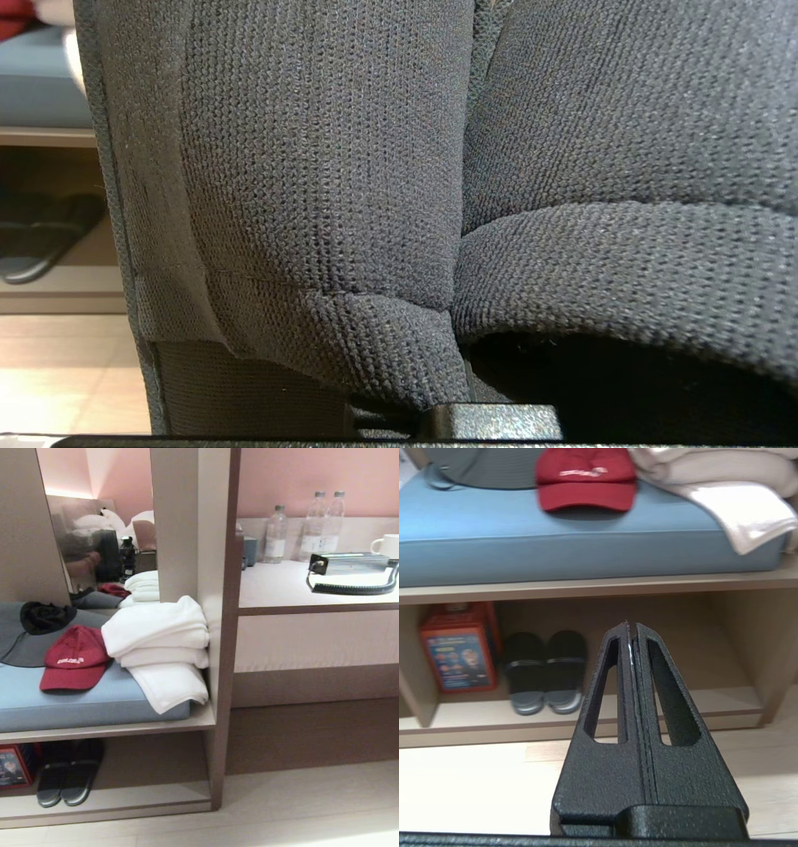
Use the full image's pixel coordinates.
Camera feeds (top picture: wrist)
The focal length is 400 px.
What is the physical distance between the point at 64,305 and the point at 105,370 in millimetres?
213

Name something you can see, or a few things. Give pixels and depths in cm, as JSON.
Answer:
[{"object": "slippers", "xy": [39, 237], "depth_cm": 85.1}]

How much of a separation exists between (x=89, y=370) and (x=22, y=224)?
38.5 centimetres

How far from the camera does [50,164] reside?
1.020m

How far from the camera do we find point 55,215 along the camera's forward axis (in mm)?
898

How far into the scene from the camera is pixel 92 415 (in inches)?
27.26

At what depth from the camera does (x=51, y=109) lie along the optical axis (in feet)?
1.976

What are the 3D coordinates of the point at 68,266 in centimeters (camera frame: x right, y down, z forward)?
(-70.0, 8.9, 84.0)

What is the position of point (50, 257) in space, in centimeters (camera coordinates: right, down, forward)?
(-73.4, 7.2, 83.3)

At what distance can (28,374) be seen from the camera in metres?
0.738

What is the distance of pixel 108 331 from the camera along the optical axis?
31.98 inches

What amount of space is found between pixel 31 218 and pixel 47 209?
0.116 ft

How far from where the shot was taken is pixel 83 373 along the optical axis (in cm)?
74.6

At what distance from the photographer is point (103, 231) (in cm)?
90.9
